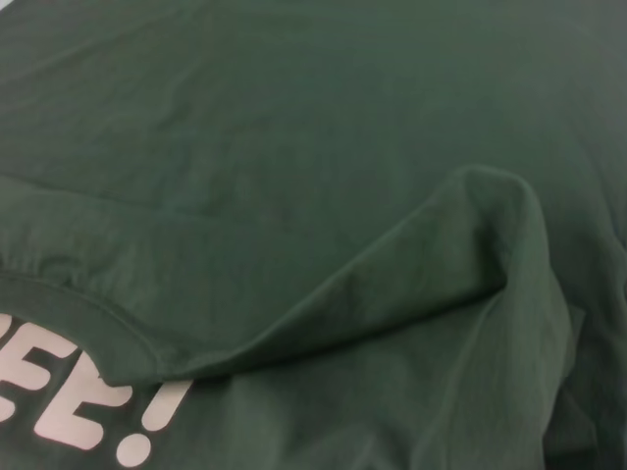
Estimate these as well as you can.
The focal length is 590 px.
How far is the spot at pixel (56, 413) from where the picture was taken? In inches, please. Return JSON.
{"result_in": 10.2}
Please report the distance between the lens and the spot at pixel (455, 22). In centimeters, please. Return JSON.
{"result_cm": 41.7}
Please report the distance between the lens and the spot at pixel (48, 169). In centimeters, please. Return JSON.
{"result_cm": 37.8}
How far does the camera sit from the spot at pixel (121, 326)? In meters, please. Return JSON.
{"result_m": 0.287}
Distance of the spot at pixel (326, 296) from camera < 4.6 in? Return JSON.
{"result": false}
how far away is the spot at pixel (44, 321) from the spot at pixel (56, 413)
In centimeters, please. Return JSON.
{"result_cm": 5.5}
